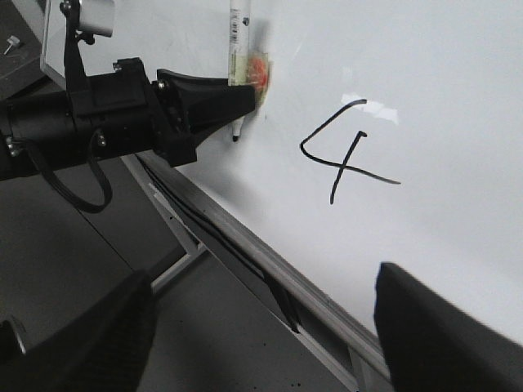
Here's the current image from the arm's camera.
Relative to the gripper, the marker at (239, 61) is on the left.
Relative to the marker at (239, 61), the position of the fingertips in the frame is lower.
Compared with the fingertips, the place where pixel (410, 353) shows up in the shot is lower.
